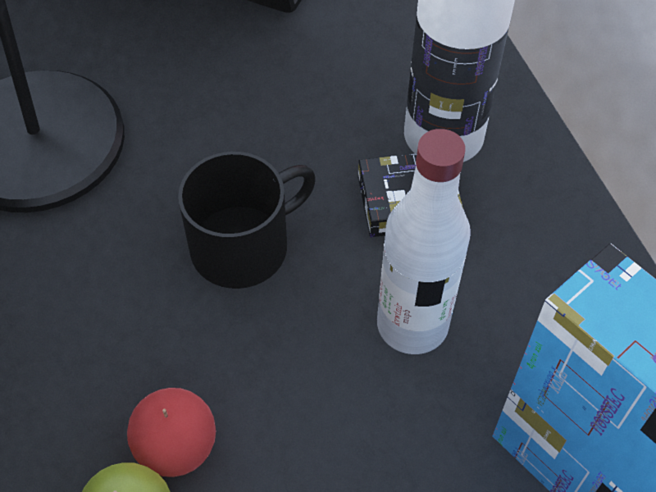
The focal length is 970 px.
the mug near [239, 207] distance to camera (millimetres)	863
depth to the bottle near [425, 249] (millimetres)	666
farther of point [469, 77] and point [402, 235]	point [469, 77]
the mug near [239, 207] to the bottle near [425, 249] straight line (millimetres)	248
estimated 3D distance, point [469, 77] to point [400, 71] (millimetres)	170
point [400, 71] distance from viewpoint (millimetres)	958
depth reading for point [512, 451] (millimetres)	737
